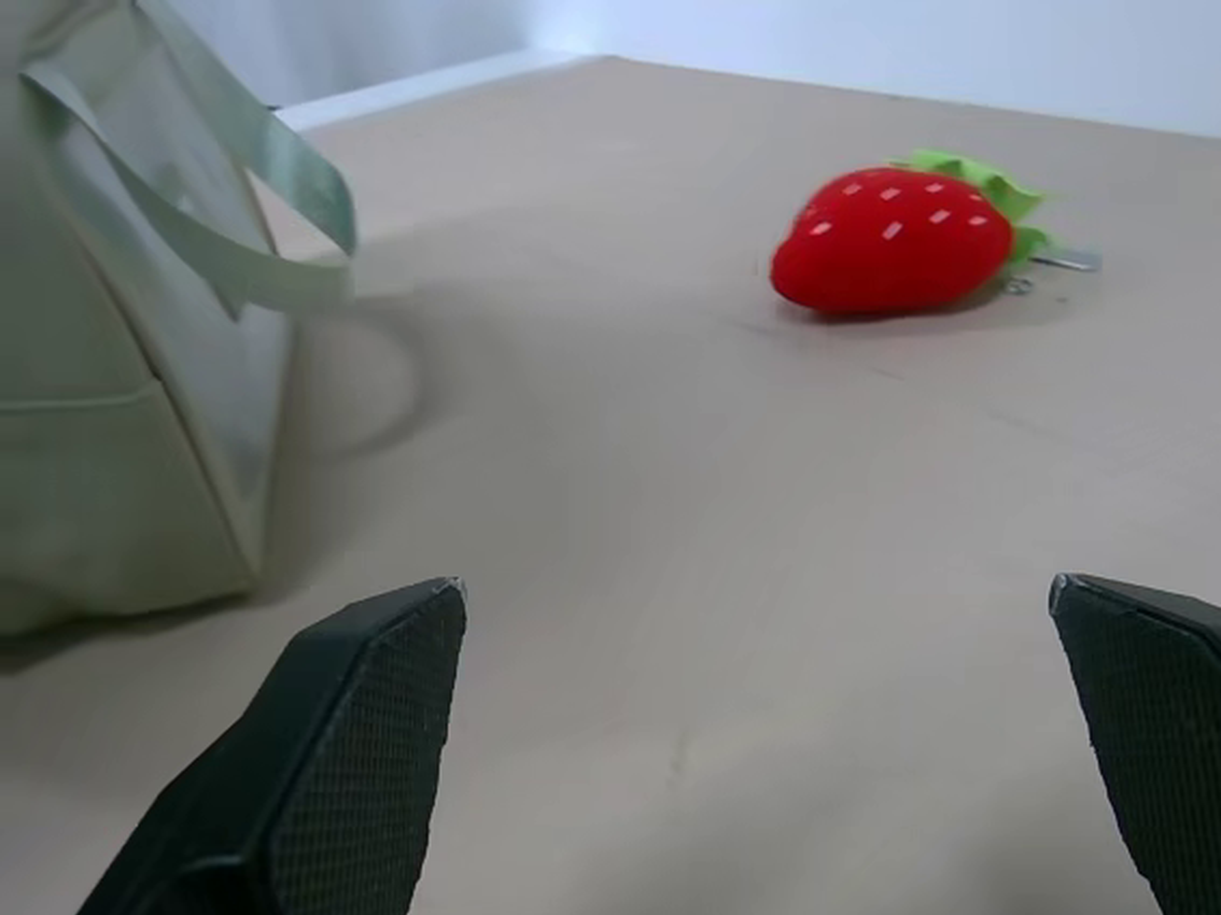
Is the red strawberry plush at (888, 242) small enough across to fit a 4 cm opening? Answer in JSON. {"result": false}
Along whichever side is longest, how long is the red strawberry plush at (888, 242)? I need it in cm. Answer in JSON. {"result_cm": 9.9}
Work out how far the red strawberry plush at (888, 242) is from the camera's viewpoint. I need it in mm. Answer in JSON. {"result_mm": 347}
